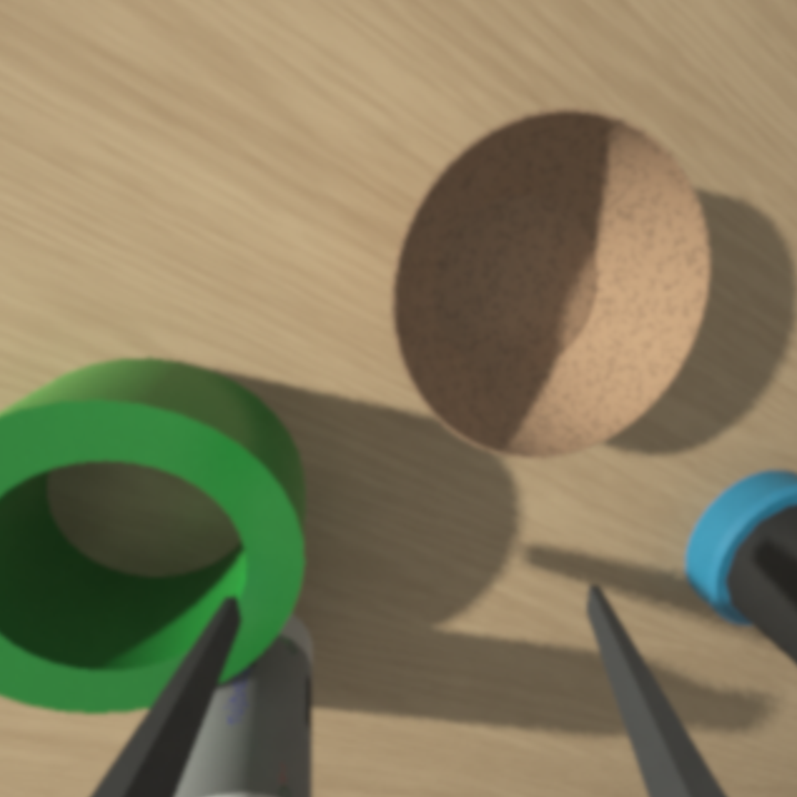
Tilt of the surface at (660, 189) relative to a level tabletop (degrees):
69°
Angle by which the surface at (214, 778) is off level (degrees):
90°
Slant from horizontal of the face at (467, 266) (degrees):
0°
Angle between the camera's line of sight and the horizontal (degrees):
69°
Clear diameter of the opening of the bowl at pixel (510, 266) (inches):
5 in
